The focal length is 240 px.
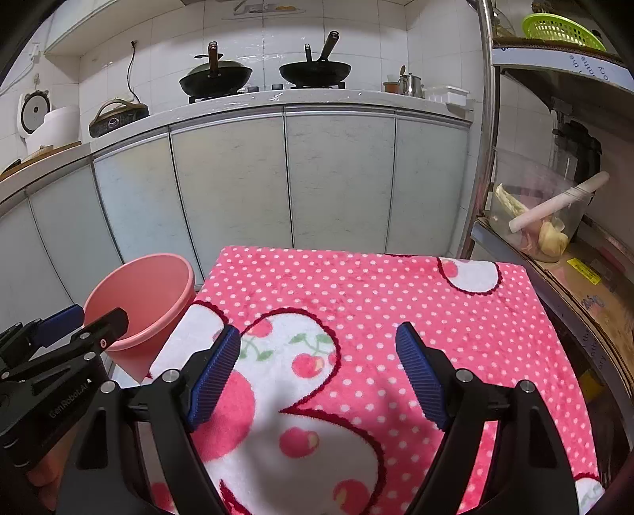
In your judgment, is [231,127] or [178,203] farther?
[178,203]

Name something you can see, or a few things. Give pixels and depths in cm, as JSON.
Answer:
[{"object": "cabinets", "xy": [337, 178], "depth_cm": 83.4}]

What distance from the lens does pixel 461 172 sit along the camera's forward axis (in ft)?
2.945

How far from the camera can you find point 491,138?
353 mm

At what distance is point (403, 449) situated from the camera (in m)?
0.147

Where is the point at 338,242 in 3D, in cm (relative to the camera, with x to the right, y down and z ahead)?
(8.7, -7.3, 98.5)

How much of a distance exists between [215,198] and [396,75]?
3.719 ft

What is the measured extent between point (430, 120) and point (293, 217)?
0.657 m

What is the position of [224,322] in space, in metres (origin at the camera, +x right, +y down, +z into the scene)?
(-0.111, 0.073, 0.270)

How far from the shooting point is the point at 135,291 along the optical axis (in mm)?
383

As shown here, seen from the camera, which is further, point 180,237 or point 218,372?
point 180,237

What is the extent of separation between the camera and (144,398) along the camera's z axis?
0.198 ft

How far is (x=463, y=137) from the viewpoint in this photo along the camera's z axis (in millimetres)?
803

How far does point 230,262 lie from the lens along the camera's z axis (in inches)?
14.11

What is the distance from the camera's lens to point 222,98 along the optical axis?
23.59 inches

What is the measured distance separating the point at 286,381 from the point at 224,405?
64 mm

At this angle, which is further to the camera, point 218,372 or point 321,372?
point 321,372

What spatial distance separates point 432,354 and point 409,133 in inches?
35.70
